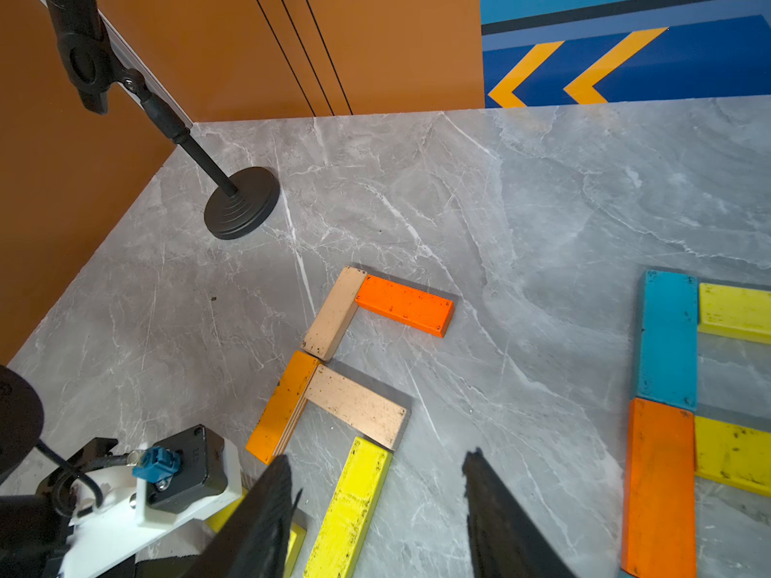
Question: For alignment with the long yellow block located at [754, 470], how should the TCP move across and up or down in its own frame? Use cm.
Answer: 20.1 right / 7.4 down

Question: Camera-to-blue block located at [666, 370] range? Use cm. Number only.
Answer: 20.9

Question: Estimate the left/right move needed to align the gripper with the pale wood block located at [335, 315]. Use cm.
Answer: 4.3 left

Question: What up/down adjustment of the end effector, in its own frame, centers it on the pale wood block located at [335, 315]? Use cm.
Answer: 7.5 down

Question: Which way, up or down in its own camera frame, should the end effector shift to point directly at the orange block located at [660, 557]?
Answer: down

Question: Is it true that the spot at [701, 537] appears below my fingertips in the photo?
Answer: yes

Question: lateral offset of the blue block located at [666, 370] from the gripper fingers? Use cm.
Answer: 18.3 right

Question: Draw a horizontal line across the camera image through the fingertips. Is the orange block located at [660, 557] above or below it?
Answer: below

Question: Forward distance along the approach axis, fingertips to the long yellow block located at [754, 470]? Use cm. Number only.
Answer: 5.6

